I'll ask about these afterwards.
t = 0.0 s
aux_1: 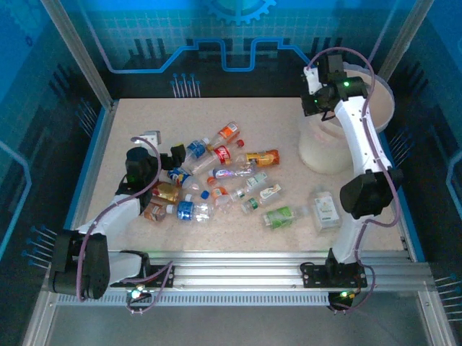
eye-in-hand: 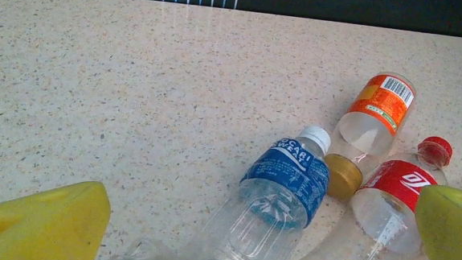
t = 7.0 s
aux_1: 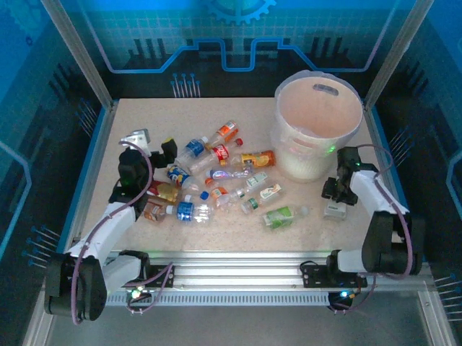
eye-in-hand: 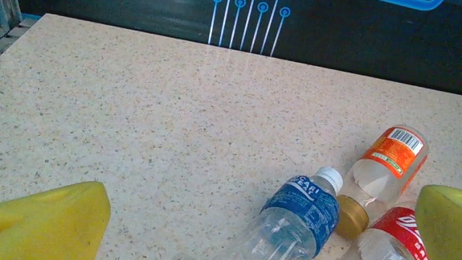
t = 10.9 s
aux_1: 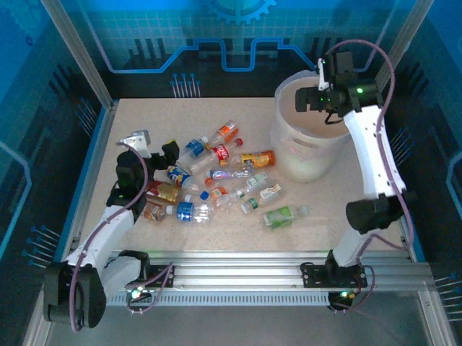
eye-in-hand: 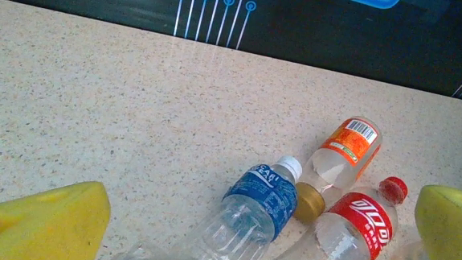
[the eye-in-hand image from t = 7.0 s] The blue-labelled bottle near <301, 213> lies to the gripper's right.
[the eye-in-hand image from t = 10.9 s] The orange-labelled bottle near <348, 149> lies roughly 12 inches from the fingertips.
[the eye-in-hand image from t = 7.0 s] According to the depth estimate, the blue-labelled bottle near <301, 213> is 10 inches from the camera.
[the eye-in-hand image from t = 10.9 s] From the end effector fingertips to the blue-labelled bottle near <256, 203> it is 8 inches.
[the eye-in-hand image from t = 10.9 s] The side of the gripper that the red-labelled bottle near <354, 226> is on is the right.
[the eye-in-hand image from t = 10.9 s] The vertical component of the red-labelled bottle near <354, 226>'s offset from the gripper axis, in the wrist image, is 7 inches down.
